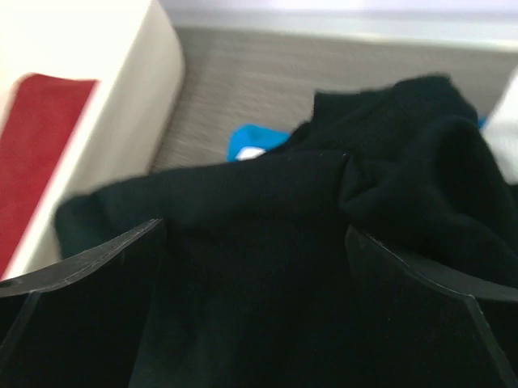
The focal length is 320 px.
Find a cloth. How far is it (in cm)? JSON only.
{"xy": [254, 309], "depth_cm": 12.3}
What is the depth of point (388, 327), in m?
0.101
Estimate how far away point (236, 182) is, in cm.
13.0
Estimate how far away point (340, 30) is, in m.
0.232
